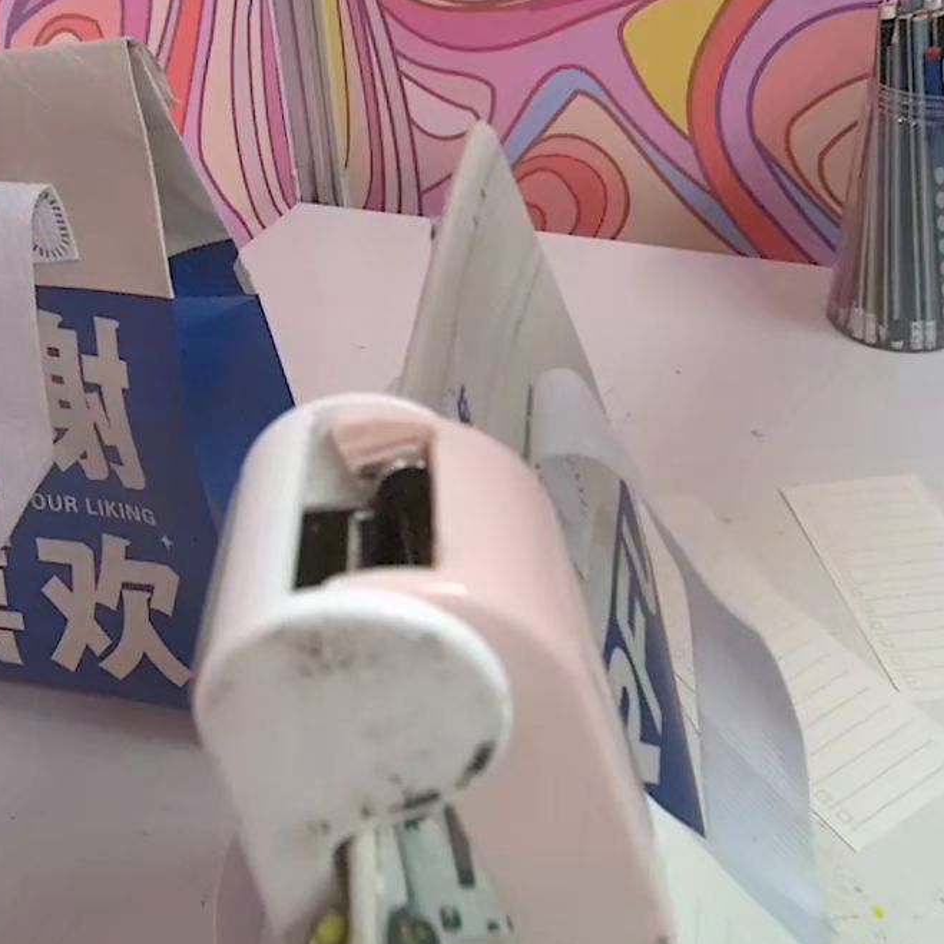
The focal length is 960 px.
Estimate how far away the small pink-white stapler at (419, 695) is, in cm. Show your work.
Real span: about 3.6 cm
Edge pixels: (215, 761), (591, 641)
Span in pixels = sqrt((591 - 215)^2 + (761 - 641)^2) = 395 px
Distance = focal length * real span / span in pixels = 960 * 3.6 / 395 = 8.7 cm
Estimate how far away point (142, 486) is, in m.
0.37
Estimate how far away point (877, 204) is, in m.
0.58
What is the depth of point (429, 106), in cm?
85.2
